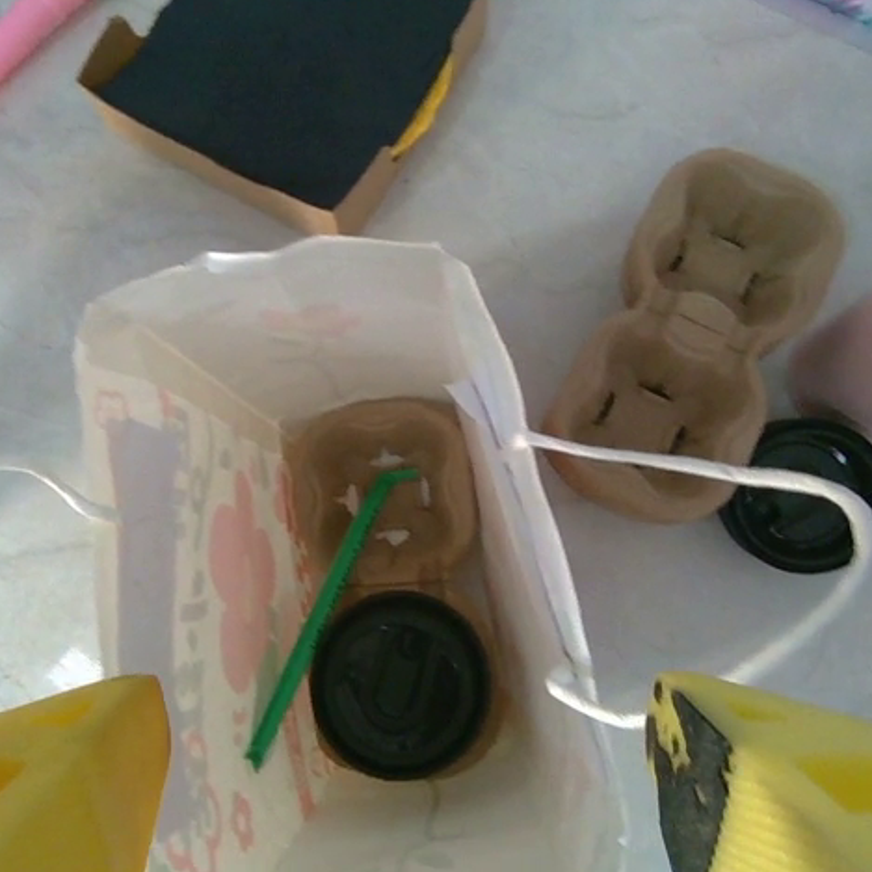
**Question:** If the goal is to move the gripper away from the loose black lid, is the correct sideways direction left or right?
**Answer:** left

**Question:** Relative to the open paper bag @ <158, 469>, where is the coffee @ <402, 681> along the camera's left/right, up/down and forward/back axes? I need it in mm. Use signs: + is right and down and forward.
**Answer:** 87, 105, 92

**Question:** Locate the loose black lid first; is the green straw on its left or right side in the image?
**Answer:** left

